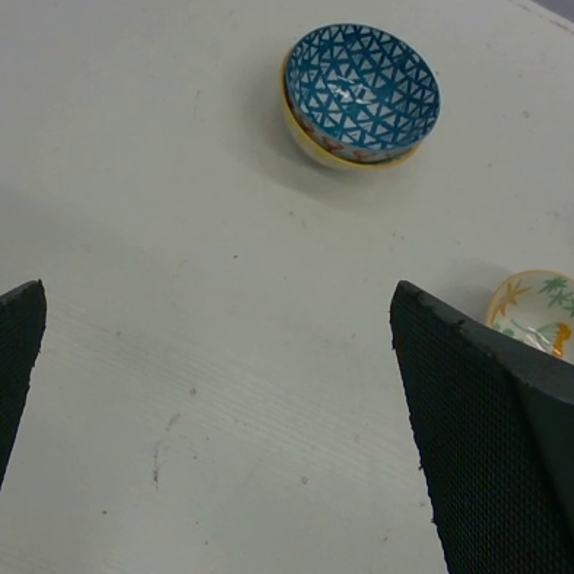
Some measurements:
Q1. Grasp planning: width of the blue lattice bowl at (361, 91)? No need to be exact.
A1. It measures about 12 centimetres.

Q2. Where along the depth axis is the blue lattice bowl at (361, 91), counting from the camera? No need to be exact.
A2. 47 centimetres from the camera.

